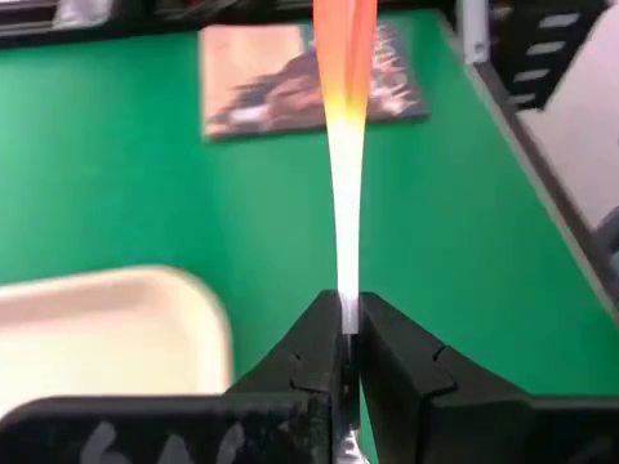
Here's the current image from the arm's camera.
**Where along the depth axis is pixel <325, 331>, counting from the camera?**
about 8.0 cm

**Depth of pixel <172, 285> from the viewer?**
about 37.3 cm

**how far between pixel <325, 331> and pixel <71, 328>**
about 35.1 cm

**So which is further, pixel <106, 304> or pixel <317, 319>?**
pixel <106, 304>

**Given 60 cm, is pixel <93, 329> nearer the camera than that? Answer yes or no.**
yes

